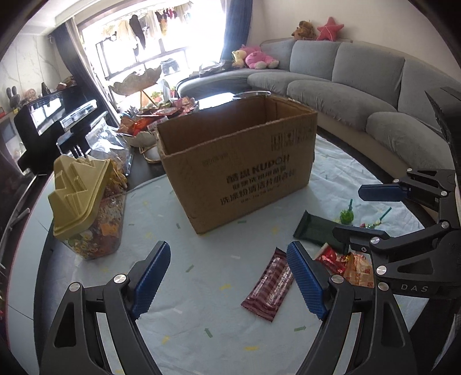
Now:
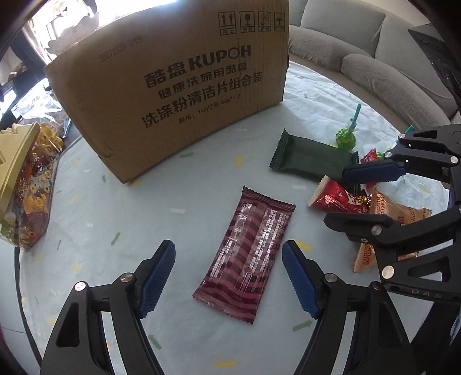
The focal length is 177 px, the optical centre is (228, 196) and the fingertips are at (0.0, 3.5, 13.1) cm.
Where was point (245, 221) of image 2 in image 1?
[275, 266]
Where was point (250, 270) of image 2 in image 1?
[274, 293]
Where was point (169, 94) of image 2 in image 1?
[238, 187]
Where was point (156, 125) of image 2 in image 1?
[227, 203]
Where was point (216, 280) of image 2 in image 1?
[255, 297]
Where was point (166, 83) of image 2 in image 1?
[237, 181]
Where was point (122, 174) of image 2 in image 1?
[198, 229]
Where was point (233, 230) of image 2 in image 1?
[267, 271]
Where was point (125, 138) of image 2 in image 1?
[208, 209]
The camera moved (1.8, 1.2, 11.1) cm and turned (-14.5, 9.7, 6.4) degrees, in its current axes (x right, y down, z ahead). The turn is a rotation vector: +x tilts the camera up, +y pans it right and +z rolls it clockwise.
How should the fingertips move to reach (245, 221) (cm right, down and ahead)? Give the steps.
In image 1: (275, 266)
Lens distortion: small
Without the rotation = (275, 266) rotated by (14.5, -9.7, -6.4) degrees = (247, 213)
Disparity in y = 213 − 221 = -8 px, too small to triangulate
Depth ≈ 13.3 cm
Right of the camera = (x − centre x) × depth / focal length = (245 − 228) × 13.3 / 177 = 1.3 cm
Down from the camera = (y − centre y) × depth / focal length = (221 − 196) × 13.3 / 177 = 1.9 cm
Offset = (right, down, depth) − fingertips = (1.3, 1.9, 13.3) − (0.0, 3.5, 13.1) = (1.3, -1.6, 0.2) cm
Between the fingers? maybe
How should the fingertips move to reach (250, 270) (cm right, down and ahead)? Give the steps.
In image 1: (274, 293)
Lens distortion: too large to triangulate
Depth ≈ 11.5 cm
Right of the camera ≈ 1.5 cm
Down from the camera ≈ 5.1 cm
Offset = (right, down, depth) − fingertips = (1.5, 5.1, 11.5) − (0.0, 3.5, 13.1) = (1.5, 1.6, -1.6) cm
Between the fingers? maybe
